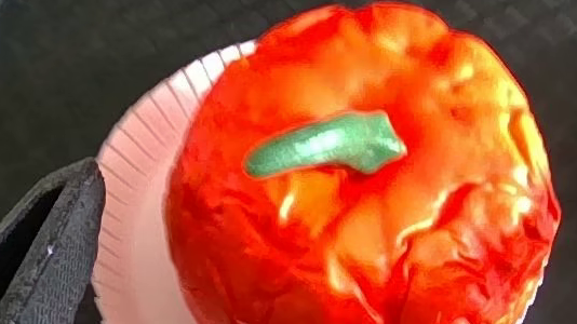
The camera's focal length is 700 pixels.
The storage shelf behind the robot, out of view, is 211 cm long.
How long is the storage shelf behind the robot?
211 cm
Work out how far the orange-red ribbed fruit @ (361, 212) is from the camera's viewpoint. No need to be exact.
Estimated at 112 millimetres.
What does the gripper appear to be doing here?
It seems to be handling or approaching a pale pink plate with a pumpkin-like object on or over it.
How far away from the viewer does the spot at pixel (358, 24) sit? No need to be exact.
It's roughly 134 millimetres from the lens.
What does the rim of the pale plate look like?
Ridged, with fine radial pleats
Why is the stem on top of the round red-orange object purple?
The stem isn't purple; it's green.
depth from camera for the spot at pixel (361, 272)
No need to be exact.
Approximately 110 millimetres.
